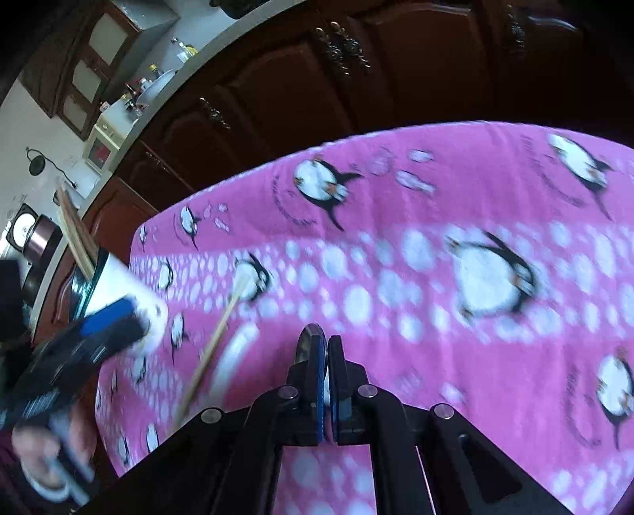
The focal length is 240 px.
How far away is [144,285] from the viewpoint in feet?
0.845

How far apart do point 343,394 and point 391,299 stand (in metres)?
0.077

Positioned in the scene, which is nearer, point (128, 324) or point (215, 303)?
point (128, 324)

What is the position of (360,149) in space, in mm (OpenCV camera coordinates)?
(29, -93, 152)

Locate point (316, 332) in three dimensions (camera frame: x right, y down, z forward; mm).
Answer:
(-2, 27, 130)

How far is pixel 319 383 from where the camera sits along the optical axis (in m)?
0.087

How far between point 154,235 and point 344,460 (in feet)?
1.324

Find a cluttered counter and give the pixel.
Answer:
[159,83]

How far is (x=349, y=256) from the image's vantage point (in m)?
0.165

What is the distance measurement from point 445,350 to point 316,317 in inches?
3.37

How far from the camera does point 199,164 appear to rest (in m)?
0.764

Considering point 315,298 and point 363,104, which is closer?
point 315,298

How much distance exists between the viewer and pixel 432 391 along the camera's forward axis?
0.109 meters

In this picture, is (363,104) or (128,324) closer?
(128,324)

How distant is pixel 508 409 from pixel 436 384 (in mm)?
45

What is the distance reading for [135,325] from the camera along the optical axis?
4.80 inches

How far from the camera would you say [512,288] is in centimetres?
10.3

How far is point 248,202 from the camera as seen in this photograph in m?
0.210
